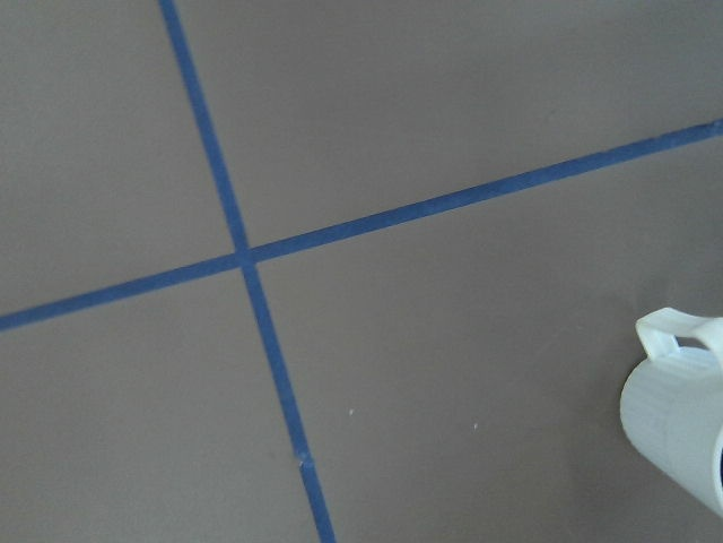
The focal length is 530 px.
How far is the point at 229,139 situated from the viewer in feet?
1.089

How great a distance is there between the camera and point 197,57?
33.1 centimetres

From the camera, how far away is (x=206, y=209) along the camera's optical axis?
33.3 cm

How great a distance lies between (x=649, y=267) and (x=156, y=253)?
1.022 ft

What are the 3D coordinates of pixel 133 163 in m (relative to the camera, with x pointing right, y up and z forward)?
(-0.144, 0.070, 0.332)

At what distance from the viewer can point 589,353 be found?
333 mm

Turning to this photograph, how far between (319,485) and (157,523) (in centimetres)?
10.7

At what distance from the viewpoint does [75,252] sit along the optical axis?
33.4 cm

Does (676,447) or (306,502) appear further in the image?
(306,502)

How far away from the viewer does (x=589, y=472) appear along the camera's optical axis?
33.6cm

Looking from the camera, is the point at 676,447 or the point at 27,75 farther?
the point at 27,75

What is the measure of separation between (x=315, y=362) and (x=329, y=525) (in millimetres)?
105

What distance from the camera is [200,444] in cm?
33.7

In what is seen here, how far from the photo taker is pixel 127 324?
0.335 meters

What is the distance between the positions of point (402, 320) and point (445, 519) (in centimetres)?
13.1

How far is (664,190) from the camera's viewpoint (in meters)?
0.329

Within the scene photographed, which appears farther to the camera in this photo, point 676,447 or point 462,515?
point 462,515

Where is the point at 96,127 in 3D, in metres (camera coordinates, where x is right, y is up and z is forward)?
(-0.168, 0.093, 0.332)

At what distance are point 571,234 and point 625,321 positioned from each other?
0.214 ft

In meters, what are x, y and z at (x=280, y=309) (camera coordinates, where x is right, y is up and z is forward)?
(-0.052, -0.022, 0.334)

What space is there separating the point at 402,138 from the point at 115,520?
307 millimetres
